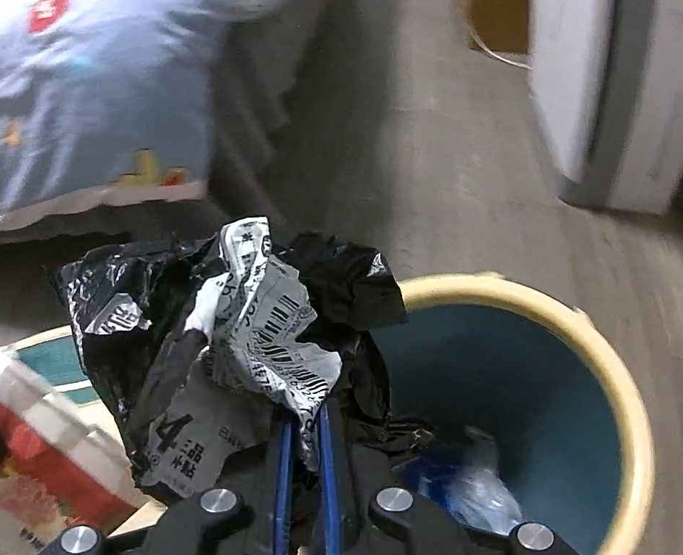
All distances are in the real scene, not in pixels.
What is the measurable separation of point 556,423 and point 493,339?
0.319 feet

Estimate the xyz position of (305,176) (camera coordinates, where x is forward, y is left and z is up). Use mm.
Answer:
(839, 68, 194)

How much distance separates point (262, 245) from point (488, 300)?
238 millimetres

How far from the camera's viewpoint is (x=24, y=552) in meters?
0.132

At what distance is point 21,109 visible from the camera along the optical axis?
396mm

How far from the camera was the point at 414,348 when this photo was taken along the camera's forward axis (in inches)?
13.76

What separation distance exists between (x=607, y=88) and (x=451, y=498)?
1.943ft

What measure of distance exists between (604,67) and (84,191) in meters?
0.690

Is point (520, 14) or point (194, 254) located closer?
point (194, 254)

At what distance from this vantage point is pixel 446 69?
1062 millimetres

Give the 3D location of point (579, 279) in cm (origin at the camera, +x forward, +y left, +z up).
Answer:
(61.7, -36.6, 0.2)

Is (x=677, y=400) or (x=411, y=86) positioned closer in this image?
(x=677, y=400)

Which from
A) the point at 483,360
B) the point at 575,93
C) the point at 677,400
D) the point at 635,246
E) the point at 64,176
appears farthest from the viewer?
the point at 635,246

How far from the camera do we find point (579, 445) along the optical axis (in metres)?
0.297

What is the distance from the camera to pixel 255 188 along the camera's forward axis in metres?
0.569

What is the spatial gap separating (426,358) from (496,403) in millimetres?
102

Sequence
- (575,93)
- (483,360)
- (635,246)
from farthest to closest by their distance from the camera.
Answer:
(635,246), (575,93), (483,360)

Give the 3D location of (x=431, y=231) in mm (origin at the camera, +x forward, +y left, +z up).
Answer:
(710, -145, 74)

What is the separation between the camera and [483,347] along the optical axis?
344 mm

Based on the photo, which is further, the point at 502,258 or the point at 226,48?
the point at 502,258

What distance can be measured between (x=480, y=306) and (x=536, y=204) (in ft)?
1.620

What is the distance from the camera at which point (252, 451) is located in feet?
0.301

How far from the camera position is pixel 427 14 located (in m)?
1.356
